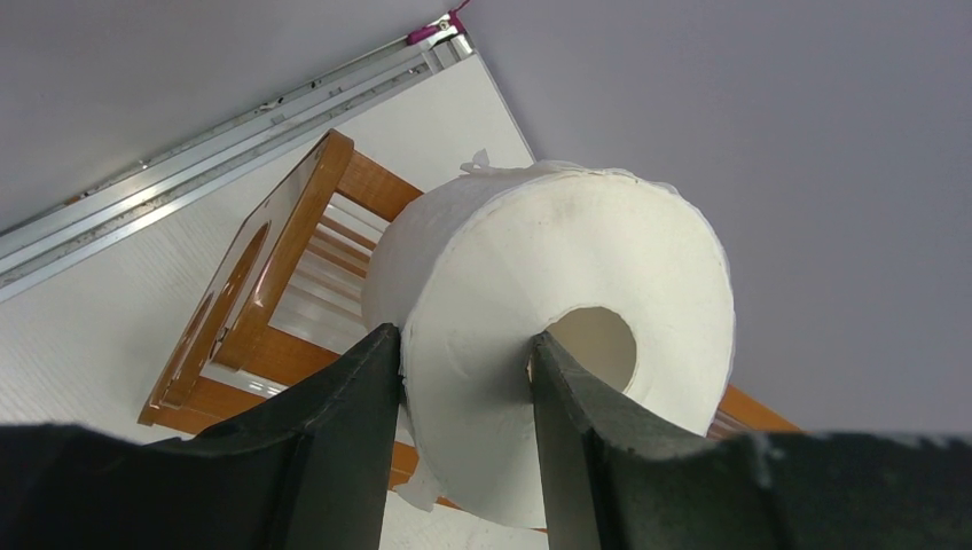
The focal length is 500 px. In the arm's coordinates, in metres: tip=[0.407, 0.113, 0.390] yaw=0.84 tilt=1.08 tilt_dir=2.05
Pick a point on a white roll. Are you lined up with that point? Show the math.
White roll: at (531, 246)
Going straight down, the gripper lands at: (466, 337)
Gap right in the picture: about 0.007 m
Gap up in the picture: about 0.025 m
Picture right, in the arm's axes = (cos(yaw), sin(yaw)) = (cos(0.84), sin(0.84)) = (0.667, 0.745)
Picture up, in the arm's axes = (-sin(yaw), cos(yaw)) = (-0.745, 0.667)
Move = gap right * picture right + gap up * picture up = 0.007 * (0.667, 0.745) + 0.025 * (-0.745, 0.667) = (-0.014, 0.022) m
Target = tip + move = (0.407, 0.113) + (-0.014, 0.022) = (0.393, 0.135) m
Distance to move = sqrt((-0.014)^2 + 0.022^2) = 0.026 m
Lined up (within 0.02 m)? 0.026 >= 0.02, so no
